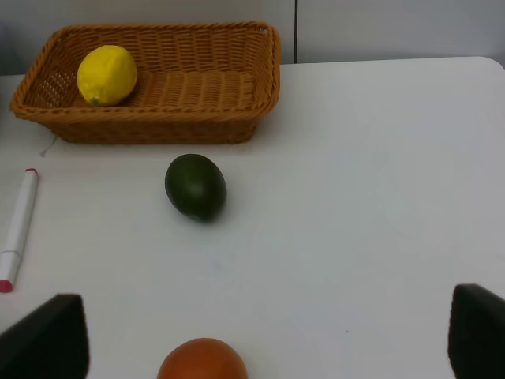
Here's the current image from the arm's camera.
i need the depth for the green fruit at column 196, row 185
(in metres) ~0.459 m
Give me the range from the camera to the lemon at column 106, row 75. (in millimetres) ~593 mm
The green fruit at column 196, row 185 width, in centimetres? ~6.9 cm
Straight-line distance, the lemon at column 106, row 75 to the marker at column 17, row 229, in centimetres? ~21.8 cm
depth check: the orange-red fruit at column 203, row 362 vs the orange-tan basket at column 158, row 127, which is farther the orange-tan basket
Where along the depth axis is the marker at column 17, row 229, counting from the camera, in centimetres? ~48.9 cm
